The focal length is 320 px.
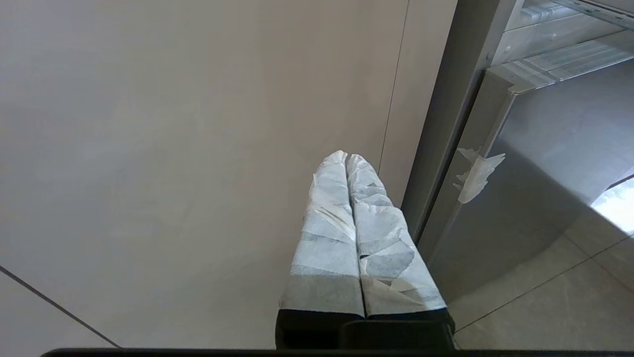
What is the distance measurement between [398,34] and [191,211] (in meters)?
0.292

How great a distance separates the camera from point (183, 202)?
13.64 inches

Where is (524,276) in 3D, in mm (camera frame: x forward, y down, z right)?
(1061, 315, 691)

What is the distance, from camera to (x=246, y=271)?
0.495 metres

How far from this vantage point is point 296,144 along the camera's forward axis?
1.204ft

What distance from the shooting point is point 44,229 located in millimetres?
301

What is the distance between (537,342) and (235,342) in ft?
2.785

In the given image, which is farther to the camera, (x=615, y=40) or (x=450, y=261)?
(x=450, y=261)

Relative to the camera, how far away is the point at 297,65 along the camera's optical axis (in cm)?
29.8

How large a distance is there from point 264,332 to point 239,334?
0.070m

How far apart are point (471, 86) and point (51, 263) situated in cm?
50.7

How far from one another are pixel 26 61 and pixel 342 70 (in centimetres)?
24.7

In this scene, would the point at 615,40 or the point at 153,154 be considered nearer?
the point at 153,154

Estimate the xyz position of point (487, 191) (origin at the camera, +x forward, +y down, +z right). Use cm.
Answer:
(48.8, 1.5, 26.0)

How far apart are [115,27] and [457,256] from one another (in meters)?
0.664

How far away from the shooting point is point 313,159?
39.9 cm

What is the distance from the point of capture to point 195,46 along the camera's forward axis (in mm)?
242

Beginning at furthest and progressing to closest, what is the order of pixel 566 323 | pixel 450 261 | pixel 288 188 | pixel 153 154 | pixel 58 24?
pixel 566 323
pixel 450 261
pixel 288 188
pixel 153 154
pixel 58 24

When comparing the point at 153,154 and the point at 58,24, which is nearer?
the point at 58,24

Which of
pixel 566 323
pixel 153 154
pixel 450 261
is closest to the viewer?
pixel 153 154

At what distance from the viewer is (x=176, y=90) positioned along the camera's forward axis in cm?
25.9

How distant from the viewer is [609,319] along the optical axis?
3.173 feet

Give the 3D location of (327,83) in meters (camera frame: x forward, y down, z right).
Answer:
(0.330, -0.100, 0.012)
